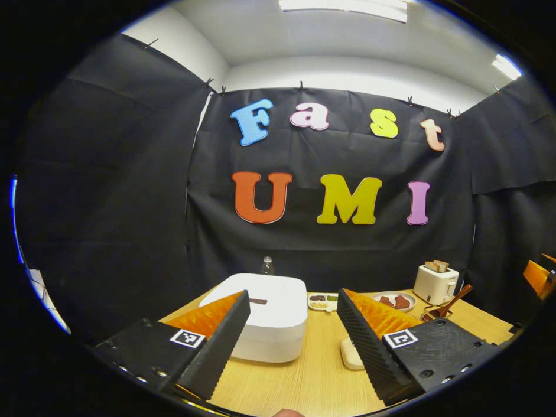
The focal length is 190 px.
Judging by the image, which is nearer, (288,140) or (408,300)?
(408,300)

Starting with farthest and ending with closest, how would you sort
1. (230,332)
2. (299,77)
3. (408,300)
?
(299,77), (408,300), (230,332)

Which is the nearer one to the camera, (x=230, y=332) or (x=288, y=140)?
(x=230, y=332)

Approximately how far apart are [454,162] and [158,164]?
64.49 inches

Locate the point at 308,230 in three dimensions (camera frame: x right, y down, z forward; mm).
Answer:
(151, 124, 937)

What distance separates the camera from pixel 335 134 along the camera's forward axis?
914mm

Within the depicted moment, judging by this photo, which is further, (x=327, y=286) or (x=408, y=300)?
(x=327, y=286)

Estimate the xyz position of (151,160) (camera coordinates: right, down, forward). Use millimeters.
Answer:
(-607, -255, 720)

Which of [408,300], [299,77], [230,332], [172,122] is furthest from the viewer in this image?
[299,77]

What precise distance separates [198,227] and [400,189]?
112.7 centimetres

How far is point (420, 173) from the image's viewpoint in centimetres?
81.8

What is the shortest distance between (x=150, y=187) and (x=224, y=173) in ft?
1.363

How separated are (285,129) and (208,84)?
2.178ft

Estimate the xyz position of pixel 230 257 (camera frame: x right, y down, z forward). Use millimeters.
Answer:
(-261, 300, 970)

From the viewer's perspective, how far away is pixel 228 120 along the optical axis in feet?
3.340

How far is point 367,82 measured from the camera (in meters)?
0.920

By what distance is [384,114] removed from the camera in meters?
0.856

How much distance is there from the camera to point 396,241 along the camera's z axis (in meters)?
0.847

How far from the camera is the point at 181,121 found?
839 millimetres

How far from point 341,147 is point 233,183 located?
0.618 m

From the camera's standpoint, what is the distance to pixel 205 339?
2.66 inches

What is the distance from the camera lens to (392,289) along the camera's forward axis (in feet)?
2.755

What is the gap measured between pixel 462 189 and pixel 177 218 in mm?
1636
